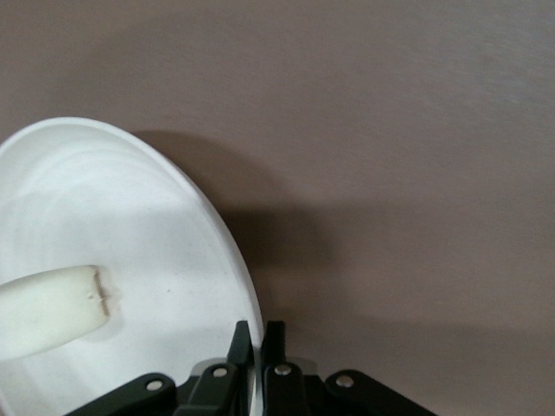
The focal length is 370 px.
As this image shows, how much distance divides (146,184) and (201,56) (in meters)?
0.068

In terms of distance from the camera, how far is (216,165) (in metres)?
0.185

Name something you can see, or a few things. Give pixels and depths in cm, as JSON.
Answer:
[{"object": "bun", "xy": [47, 309], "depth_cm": 18.1}, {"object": "plate", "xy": [120, 225], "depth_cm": 18.0}]

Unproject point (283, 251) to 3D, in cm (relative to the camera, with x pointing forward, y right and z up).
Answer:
(18.1, 0.3, -2.1)

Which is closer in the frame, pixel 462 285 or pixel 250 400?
pixel 250 400

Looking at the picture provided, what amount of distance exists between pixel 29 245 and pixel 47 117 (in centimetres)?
7.5

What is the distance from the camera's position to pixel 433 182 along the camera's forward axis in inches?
6.15

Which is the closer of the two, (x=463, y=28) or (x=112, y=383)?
(x=463, y=28)

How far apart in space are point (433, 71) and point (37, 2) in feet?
0.687

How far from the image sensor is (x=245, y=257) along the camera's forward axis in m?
0.187

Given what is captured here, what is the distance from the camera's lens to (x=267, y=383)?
112mm

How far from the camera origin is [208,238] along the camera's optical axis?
0.551 feet

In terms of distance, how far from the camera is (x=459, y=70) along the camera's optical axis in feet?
0.482

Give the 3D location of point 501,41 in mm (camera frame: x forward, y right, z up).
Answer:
(141, 87, 65)

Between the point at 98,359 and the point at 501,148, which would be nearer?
the point at 501,148

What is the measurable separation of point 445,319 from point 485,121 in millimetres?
86

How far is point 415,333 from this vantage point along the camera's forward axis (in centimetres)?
16.8

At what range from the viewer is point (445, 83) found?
149mm
